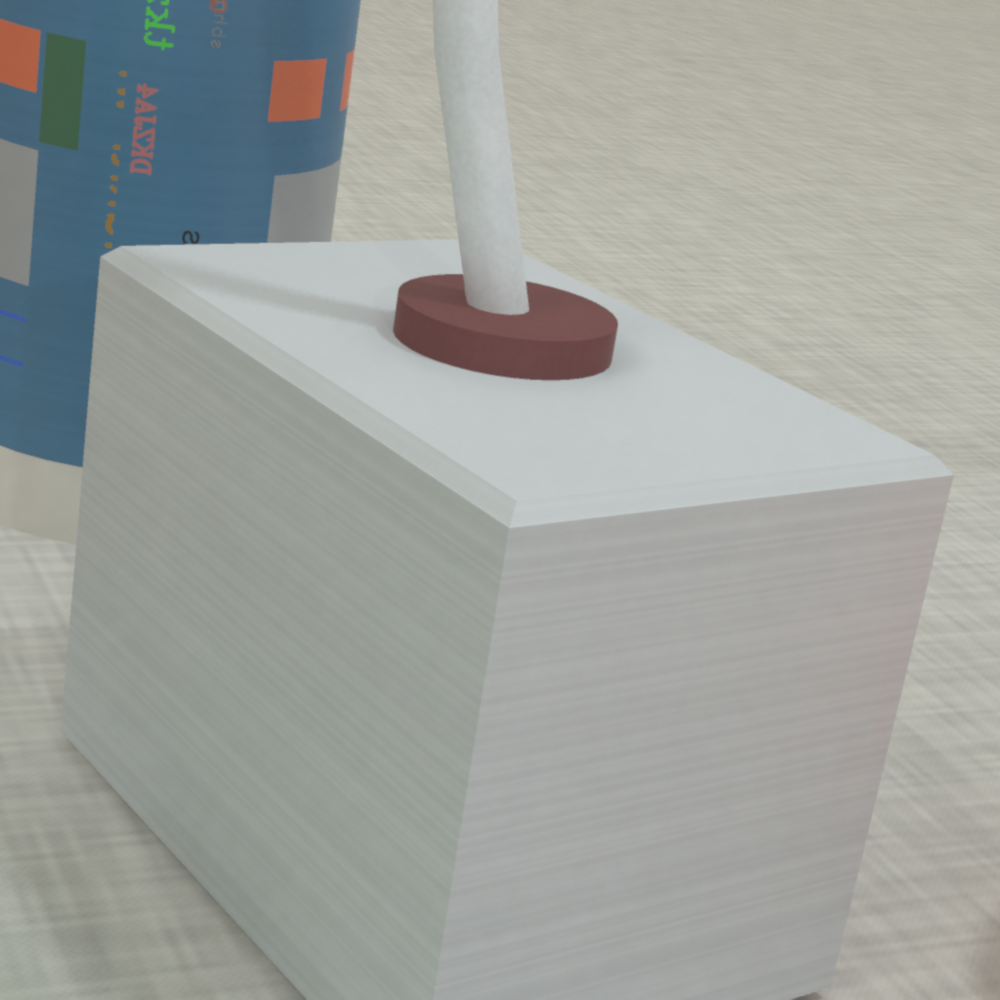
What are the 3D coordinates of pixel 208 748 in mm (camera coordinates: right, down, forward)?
(-38, 32, 271)

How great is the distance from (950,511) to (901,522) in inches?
8.93

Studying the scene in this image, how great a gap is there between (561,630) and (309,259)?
90mm

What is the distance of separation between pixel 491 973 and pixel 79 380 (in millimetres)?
168

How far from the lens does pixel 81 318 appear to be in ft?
1.193

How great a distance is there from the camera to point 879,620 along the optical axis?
9.93 inches

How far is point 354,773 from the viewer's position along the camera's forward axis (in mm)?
241

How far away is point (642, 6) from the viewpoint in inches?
49.21

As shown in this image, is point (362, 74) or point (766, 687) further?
point (362, 74)

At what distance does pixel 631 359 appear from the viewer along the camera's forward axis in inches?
10.56

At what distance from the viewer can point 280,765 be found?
0.255 metres

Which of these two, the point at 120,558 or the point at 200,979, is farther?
the point at 120,558

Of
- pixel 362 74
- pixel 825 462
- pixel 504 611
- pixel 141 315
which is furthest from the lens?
pixel 362 74

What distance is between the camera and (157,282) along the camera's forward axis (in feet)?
0.894

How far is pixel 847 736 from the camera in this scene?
0.257 m

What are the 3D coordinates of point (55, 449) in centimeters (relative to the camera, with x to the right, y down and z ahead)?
(-7.9, -0.9, 37.3)

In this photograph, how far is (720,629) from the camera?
23.6 centimetres

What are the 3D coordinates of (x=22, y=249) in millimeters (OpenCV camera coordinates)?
(-83, -43, 363)

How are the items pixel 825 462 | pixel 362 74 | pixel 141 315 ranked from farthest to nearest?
pixel 362 74 > pixel 141 315 > pixel 825 462

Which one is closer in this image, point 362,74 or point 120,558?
point 120,558

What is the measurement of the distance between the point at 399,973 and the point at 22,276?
173 mm

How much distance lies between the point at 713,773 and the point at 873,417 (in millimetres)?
295
